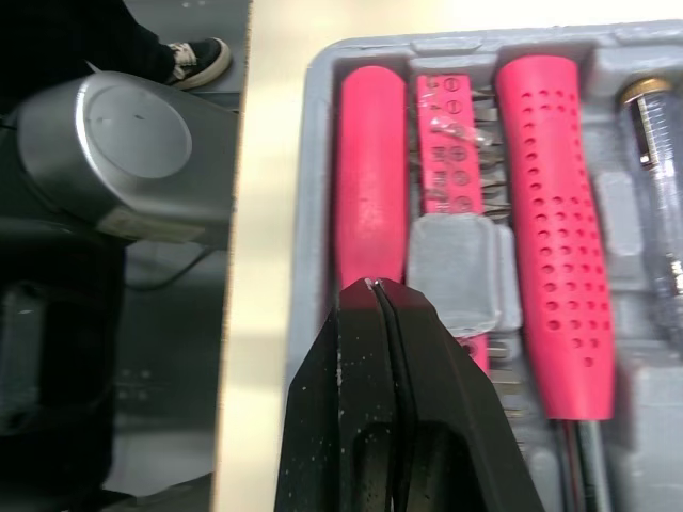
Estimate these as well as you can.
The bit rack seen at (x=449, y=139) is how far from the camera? About 0.118 m.
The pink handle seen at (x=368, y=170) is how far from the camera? About 0.111 m.
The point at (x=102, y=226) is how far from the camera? About 0.215 m.
